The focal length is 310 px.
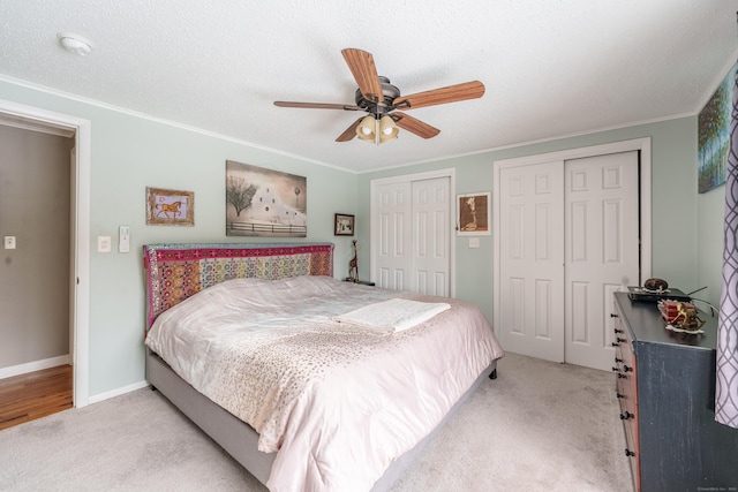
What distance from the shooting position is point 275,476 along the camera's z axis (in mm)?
1229

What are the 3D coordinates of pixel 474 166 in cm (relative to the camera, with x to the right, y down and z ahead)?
(126, -95, 369)

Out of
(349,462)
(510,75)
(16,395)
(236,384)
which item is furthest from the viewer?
(16,395)

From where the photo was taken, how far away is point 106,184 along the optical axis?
7.98 ft

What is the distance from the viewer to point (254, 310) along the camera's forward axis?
8.30 feet

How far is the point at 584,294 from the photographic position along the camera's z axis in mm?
3102

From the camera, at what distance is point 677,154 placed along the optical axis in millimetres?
2625

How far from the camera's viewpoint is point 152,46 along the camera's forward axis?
5.53 feet

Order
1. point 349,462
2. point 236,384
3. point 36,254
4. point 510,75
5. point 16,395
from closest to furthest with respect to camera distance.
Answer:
point 349,462 → point 236,384 → point 510,75 → point 16,395 → point 36,254

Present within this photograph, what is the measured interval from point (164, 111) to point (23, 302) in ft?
7.63

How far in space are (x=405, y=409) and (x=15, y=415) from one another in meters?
2.79

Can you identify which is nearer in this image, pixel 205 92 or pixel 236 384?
pixel 236 384

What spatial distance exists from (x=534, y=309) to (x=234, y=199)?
341 centimetres

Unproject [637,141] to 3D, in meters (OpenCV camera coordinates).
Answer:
(2.40, -0.94, 2.78)

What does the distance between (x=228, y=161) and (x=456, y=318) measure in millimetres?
2670

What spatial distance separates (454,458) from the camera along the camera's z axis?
5.90 feet

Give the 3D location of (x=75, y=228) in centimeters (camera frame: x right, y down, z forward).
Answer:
(-223, -13, 235)

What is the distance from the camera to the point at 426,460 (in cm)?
178

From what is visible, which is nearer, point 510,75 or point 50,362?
point 510,75

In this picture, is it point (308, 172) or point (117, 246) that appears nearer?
point (117, 246)

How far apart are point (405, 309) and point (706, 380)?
156cm

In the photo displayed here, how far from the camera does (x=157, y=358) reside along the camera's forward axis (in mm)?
2465

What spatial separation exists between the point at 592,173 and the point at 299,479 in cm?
348
